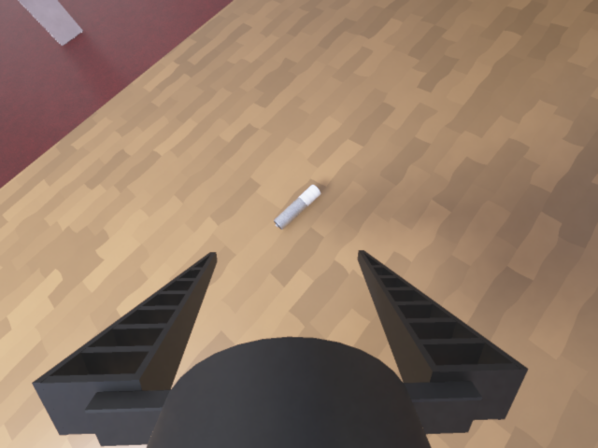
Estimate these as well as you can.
pixel <389, 147> side-to-side offset from the gripper axis: 9 centimetres to the right
pixel <416, 10> side-to-side offset from the gripper axis: 14 centimetres to the right
pixel <122, 181> side-to-side offset from the gripper axis: 16 centimetres to the left
fingertip move to the battery: 1 centimetre to the right, 1 centimetre up, 6 centimetres forward
end effector to pixel <122, 181> axial: 13 centimetres
fingertip plane to pixel <389, 147>: 10 centimetres
